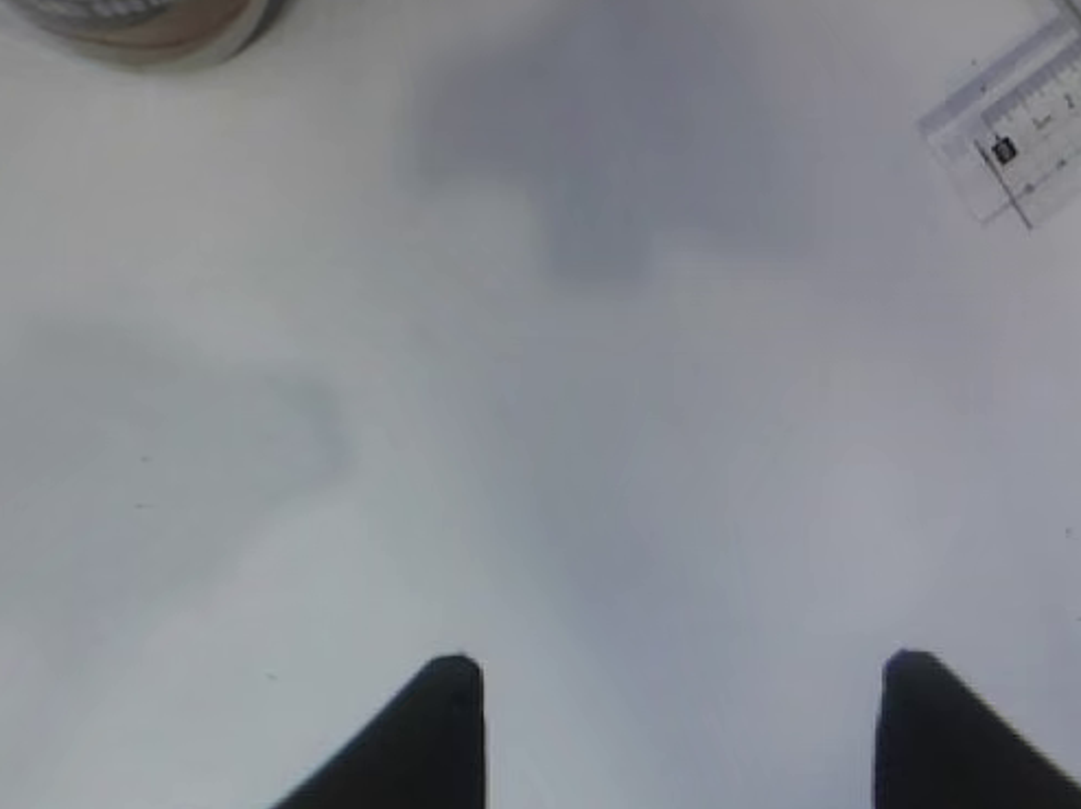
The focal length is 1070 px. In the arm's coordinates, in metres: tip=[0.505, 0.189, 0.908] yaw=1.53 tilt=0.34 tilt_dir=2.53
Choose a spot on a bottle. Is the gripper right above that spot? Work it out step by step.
Bottle: pixel (125, 12)
Spot straight below the gripper: (568, 534)
Error right in the picture ~ -0.080 m
Error up in the picture ~ 0.100 m
Picture right, in the arm's axes = (cos(yaw), sin(yaw)) = (cos(1.53), sin(1.53)) = (0.041, 0.999)
Picture up, in the arm's axes = (-sin(yaw), cos(yaw)) = (-0.999, 0.041)
Move = error right * picture right + error up * picture up = -0.080 * (0.041, 0.999) + 0.100 * (-0.999, 0.041) = (-0.103, -0.076) m
New position = tip + move = (0.505, 0.189) + (-0.103, -0.076) = (0.402, 0.113) m
Length of the move = sqrt((-0.103)**2 + (-0.076)**2) = 0.128 m
Lined up (within 0.02 m)? 0.128 >= 0.02, so no
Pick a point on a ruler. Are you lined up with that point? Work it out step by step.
Ruler: pixel (1049, 116)
Spot straight below the gripper: (568, 534)
Error right in the picture ~ 0.118 m
Error up in the picture ~ 0.101 m
Picture right, in the arm's axes = (cos(yaw), sin(yaw)) = (cos(1.53), sin(1.53)) = (0.041, 0.999)
Picture up, in the arm's axes = (-sin(yaw), cos(yaw)) = (-0.999, 0.041)
Move = error right * picture right + error up * picture up = 0.118 * (0.041, 0.999) + 0.101 * (-0.999, 0.041) = (-0.096, 0.122) m
New position = tip + move = (0.505, 0.189) + (-0.096, 0.122) = (0.409, 0.311) m
Length of the move = sqrt((-0.096)**2 + 0.122**2) = 0.155 m
Lined up (within 0.02 m)? 0.155 >= 0.02, so no
